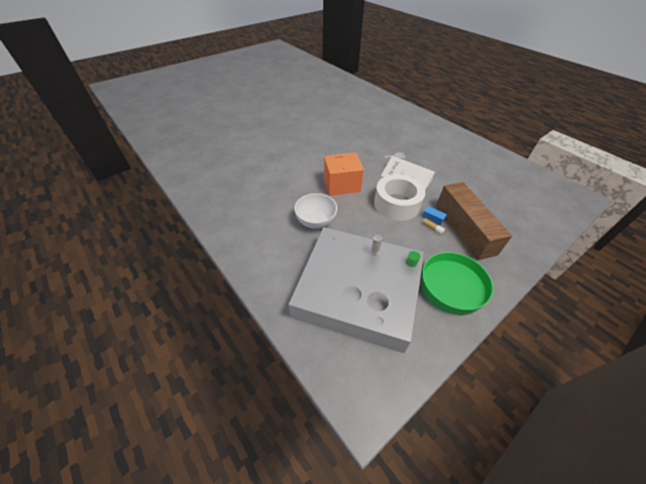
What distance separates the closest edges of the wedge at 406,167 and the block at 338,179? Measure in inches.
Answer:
2.8 inches.
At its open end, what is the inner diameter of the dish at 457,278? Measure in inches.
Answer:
4.8 inches.
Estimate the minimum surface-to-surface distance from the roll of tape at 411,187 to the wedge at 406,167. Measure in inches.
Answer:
0.9 inches.
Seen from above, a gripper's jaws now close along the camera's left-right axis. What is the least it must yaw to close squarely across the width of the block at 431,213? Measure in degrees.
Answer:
54°.
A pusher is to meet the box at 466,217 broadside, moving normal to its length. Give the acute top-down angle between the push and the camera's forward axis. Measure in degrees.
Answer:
74°.
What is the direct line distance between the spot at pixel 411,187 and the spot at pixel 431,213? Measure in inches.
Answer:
3.3 inches.
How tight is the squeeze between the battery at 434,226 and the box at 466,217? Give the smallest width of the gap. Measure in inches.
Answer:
1.0 inches.
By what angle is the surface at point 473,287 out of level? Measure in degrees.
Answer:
0°.
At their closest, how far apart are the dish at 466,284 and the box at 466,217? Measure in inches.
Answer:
1.2 inches.
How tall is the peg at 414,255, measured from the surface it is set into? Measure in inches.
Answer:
0.8 inches.
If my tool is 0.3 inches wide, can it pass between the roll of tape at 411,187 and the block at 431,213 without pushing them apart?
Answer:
Yep.
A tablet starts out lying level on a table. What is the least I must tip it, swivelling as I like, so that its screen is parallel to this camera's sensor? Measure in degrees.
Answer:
40°.
